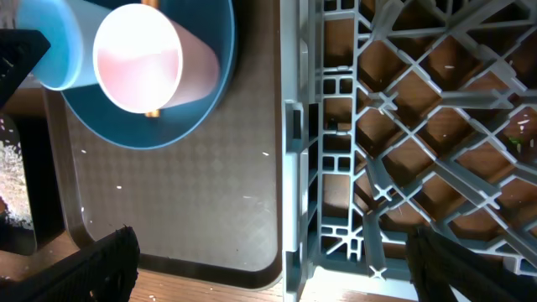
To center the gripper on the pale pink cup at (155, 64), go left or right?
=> Left, judging by the image.
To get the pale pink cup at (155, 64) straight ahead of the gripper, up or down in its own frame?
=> Move the gripper up.
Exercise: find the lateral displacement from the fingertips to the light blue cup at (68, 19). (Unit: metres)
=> From here, 0.151 m left.
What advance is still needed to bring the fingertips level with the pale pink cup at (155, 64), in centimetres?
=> 18.4 cm in the pointing direction.
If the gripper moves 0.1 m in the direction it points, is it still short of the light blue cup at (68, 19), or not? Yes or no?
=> yes
